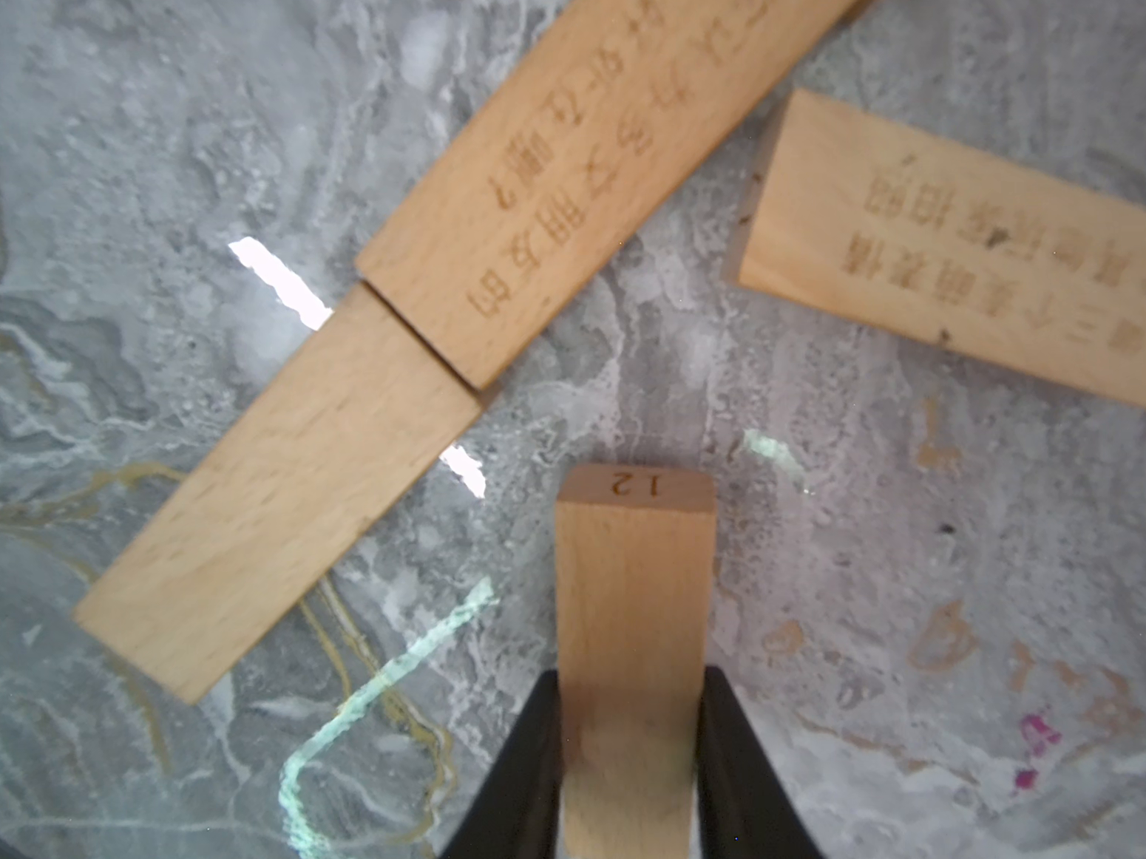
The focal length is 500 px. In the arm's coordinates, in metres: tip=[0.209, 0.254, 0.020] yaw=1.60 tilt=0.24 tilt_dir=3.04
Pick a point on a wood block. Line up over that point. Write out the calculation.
Wood block: at (360, 412)
Where the gripper would land: (626, 699)
Gap right in the image ~ -0.040 m
Gap up in the image ~ 0.054 m
Image right, in the arm's axes = (cos(yaw), sin(yaw)) = (cos(1.60), sin(1.60)) = (-0.029, 1.000)
Image up, in the arm's axes = (-sin(yaw), cos(yaw)) = (-1.000, -0.029)
Move = gap right * image right + gap up * image up = -0.040 * (-0.029, 1.000) + 0.054 * (-1.000, -0.029) = (-0.053, -0.042) m
Goal = tip + move = (0.209, 0.254) + (-0.053, -0.042) = (0.156, 0.212) m
Distance to move = sqrt((-0.053)**2 + (-0.042)**2) = 0.068 m
Lined up to begin with (within 0.02 m)? 0.068 >= 0.02, so no
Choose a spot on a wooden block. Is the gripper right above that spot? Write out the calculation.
Wooden block: at (897, 231)
Where the gripper would land: (626, 699)
Gap right in the image ~ 0.037 m
Gap up in the image ~ 0.079 m
Image right, in the arm's axes = (cos(yaw), sin(yaw)) = (cos(1.60), sin(1.60)) = (-0.029, 1.000)
Image up, in the arm's axes = (-sin(yaw), cos(yaw)) = (-1.000, -0.029)
Move = gap right * image right + gap up * image up = 0.037 * (-0.029, 1.000) + 0.079 * (-1.000, -0.029) = (-0.080, 0.035) m
Goal = tip + move = (0.209, 0.254) + (-0.080, 0.035) = (0.129, 0.289) m
Distance to move = sqrt((-0.080)**2 + 0.035**2) = 0.087 m
Lined up (within 0.02 m)? 0.087 >= 0.02, so no
